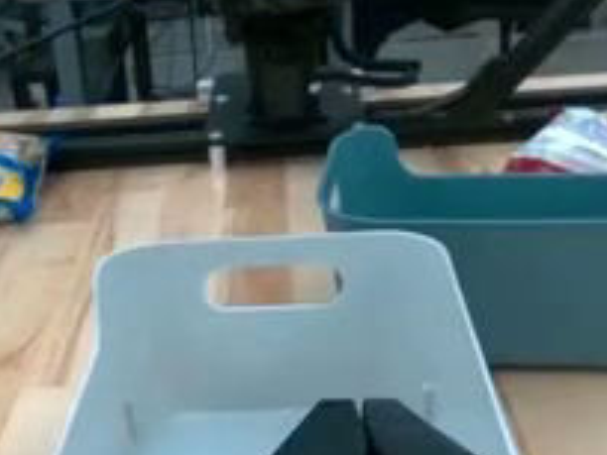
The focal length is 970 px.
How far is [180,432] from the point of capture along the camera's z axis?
0.402 metres

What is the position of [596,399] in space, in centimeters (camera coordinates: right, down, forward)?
(12.7, 7.6, 42.1)

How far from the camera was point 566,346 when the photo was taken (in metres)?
0.431

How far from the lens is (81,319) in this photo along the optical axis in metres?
0.518

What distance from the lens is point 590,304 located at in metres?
0.417

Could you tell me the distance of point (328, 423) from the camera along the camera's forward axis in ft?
0.319

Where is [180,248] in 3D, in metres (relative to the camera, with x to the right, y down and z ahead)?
(-0.051, 0.009, 0.394)

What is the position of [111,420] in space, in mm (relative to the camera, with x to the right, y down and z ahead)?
(-75, 75, 368)

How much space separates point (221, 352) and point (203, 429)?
0.110ft

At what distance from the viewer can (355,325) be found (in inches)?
16.06

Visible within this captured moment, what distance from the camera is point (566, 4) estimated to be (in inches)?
29.10

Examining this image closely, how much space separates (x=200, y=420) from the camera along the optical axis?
411 mm

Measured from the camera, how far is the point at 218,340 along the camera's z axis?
40.8 centimetres

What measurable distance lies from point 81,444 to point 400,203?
0.259 m
